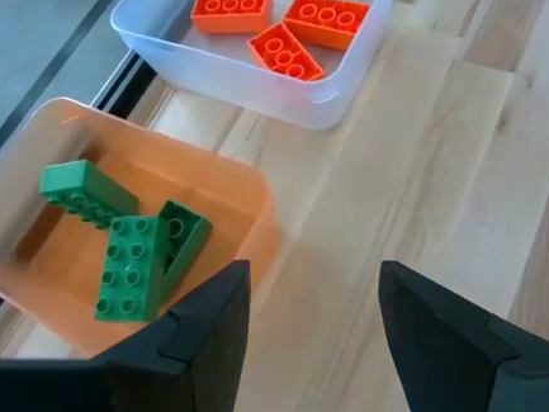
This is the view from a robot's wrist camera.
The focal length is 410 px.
farther from camera: pixel <216, 386> or the orange tub at <17, 250>? Return JSON. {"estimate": "orange tub at <17, 250>"}
farther from camera: pixel <460, 396> or pixel <48, 117>? Return JSON. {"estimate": "pixel <48, 117>"}
farther from camera: pixel <283, 121> or pixel <359, 327>? Return JSON. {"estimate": "pixel <283, 121>"}
Would pixel <67, 159> be more than 700 millimeters from the camera in this shot? Return JSON. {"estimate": false}
the depth at pixel <481, 76>? Measure in mm. Return JSON. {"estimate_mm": 290}
Pixel <48, 117> to pixel <283, 121>, how far? Measure in mm. Return JSON. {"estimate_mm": 166}
